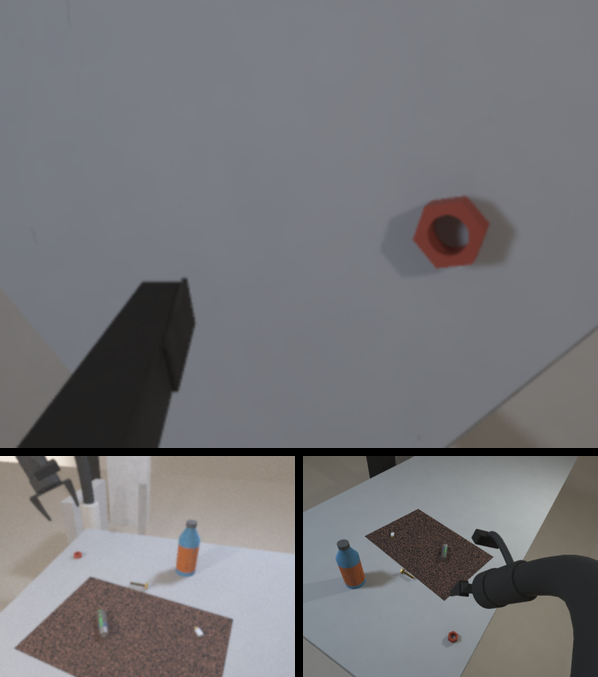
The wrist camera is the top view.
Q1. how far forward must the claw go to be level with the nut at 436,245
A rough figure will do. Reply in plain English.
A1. 125 mm more.

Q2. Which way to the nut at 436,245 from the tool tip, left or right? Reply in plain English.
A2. Right, that's it.

